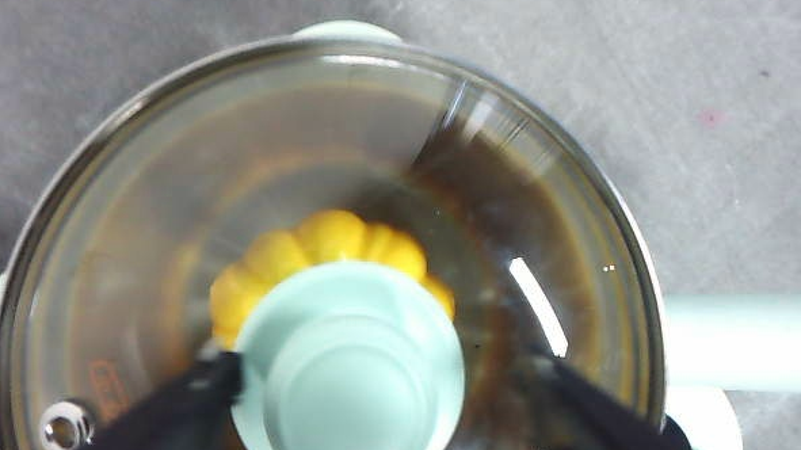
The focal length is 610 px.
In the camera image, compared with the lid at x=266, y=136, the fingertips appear lower.
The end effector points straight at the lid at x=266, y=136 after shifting 3 cm left and 3 cm up.
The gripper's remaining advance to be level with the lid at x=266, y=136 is 5 cm.
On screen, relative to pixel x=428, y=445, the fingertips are higher.
